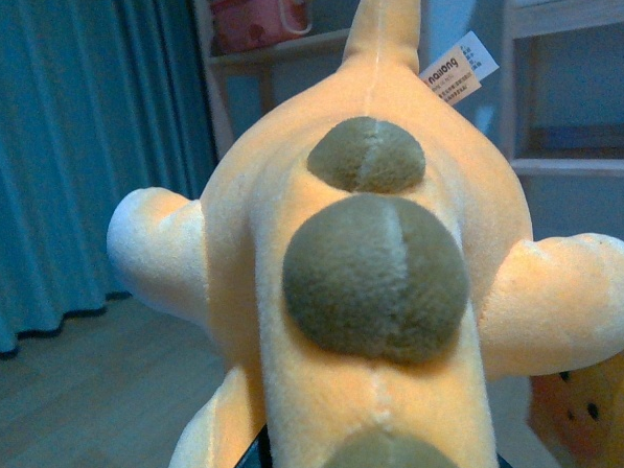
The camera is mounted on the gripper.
Between point 484,423 and point 534,257, what's closest to the camera?
Answer: Pretty sure it's point 484,423.
How far does point 334,304 lie from the point of view of this shot?
Answer: Point 334,304 sits about 5.4 centimetres away.
Tell me the distance from the camera to point 426,247.
Answer: Its depth is about 5.6 centimetres.
